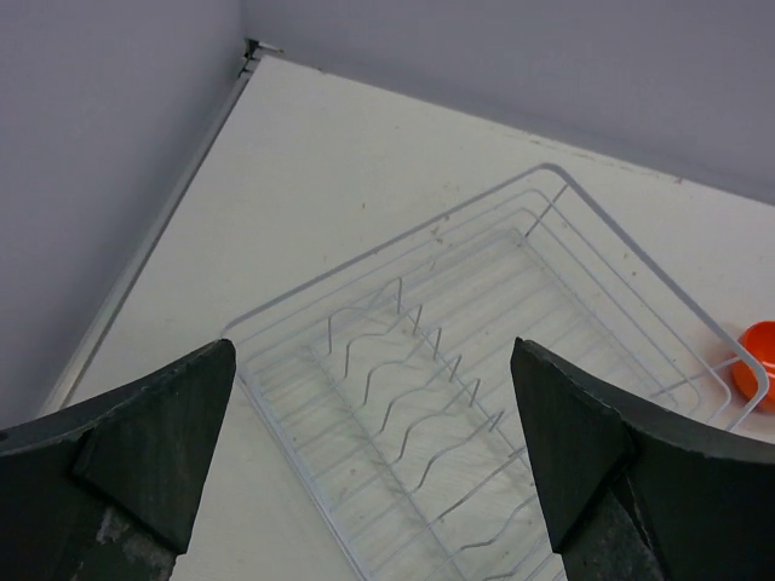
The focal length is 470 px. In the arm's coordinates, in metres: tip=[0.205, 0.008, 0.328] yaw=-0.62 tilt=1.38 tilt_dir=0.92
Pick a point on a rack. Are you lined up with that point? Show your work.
Rack: pixel (372, 368)
Spot straight below the gripper: (323, 501)
Gap right in the image: about 0.041 m
Gap up in the image: about 0.128 m
Image right, in the arm's axes = (cos(yaw), sin(yaw)) = (cos(-0.62), sin(-0.62)) = (0.814, -0.581)
Image up, in the arm's axes = (-sin(yaw), cos(yaw)) = (0.581, 0.814)
Move = gap right * image right + gap up * image up = 0.041 * (0.814, -0.581) + 0.128 * (0.581, 0.814) = (0.108, 0.080) m
Goal = tip + move = (0.205, 0.008) + (0.108, 0.080) = (0.313, 0.088) m
Distance to move = sqrt(0.108^2 + 0.080^2) = 0.134 m
Lined up (within 0.02 m)? 0.134 >= 0.02, so no
